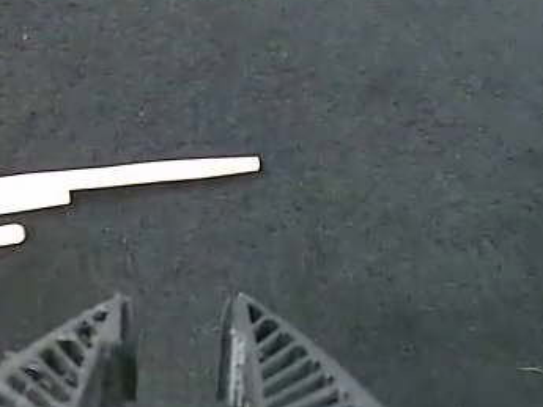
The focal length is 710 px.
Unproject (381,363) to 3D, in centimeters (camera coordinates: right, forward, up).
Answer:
(2.8, 18.7, -4.1)

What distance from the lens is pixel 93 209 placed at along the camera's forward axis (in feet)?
0.66

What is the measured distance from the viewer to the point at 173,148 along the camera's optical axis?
21.3cm

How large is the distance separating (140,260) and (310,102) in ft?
0.24

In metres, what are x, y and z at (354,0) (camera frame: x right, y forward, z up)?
(0.027, 0.245, 0.068)

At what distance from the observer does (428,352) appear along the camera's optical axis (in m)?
0.19

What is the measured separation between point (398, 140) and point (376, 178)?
15 millimetres

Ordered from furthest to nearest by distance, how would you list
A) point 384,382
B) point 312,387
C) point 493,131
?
point 493,131
point 384,382
point 312,387

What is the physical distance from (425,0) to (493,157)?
62mm

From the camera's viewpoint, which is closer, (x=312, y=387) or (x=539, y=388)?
(x=312, y=387)

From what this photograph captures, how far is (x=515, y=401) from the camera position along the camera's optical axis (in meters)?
0.18

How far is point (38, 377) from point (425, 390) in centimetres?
11.0

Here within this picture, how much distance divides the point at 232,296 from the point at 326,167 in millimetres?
49

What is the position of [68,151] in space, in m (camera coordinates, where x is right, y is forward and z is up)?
(-0.061, 0.210, 0.016)

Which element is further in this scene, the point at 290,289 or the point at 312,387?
the point at 290,289

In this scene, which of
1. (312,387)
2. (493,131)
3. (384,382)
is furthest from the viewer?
(493,131)

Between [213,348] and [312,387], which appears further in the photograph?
[213,348]

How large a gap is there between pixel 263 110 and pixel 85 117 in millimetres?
55

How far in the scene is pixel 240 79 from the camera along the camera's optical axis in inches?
8.92

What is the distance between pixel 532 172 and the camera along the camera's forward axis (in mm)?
217

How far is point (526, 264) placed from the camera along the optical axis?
203mm

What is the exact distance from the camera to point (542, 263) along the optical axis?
0.667ft

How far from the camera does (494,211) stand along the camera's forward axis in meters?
0.21
